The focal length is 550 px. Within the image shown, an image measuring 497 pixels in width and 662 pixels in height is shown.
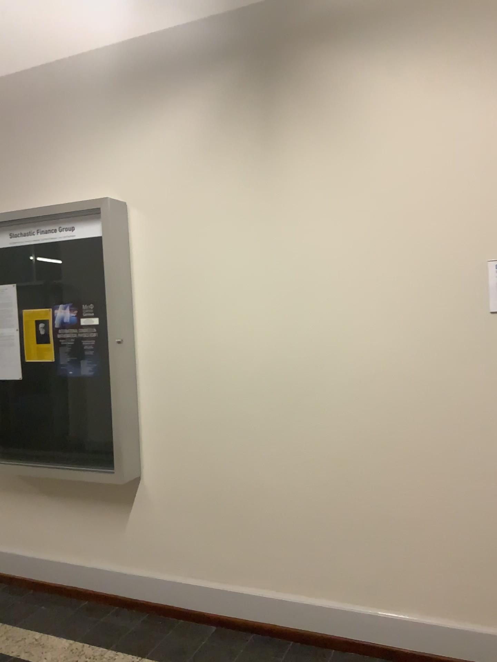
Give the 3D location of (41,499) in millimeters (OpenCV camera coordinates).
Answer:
(-1228, 1046, 3293)

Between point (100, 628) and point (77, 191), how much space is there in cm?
232

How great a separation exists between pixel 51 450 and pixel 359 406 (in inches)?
70.2

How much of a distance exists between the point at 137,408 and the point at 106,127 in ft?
5.07

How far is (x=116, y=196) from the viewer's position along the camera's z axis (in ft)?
9.80

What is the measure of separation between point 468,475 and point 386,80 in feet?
5.70

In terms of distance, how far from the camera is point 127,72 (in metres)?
2.95

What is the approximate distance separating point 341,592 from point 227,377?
1135mm

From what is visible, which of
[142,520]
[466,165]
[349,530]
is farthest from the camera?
[142,520]

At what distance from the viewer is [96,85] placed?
9.94 feet

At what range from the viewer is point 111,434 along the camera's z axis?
296cm

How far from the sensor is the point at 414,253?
2389mm

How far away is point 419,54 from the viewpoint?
235 centimetres

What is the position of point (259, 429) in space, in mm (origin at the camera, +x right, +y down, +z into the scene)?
(56, 518, 2707)

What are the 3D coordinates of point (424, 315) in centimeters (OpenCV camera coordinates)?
(76, -4, 238)

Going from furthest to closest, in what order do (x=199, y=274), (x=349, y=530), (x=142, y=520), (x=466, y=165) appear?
(x=142, y=520) → (x=199, y=274) → (x=349, y=530) → (x=466, y=165)

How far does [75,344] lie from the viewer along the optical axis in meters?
3.06

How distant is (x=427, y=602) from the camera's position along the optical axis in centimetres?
242

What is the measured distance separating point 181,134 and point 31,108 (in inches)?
41.2

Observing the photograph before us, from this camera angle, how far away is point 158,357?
2932 millimetres

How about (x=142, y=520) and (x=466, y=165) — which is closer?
(x=466, y=165)

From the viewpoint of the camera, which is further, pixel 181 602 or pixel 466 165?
pixel 181 602

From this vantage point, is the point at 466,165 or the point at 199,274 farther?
the point at 199,274
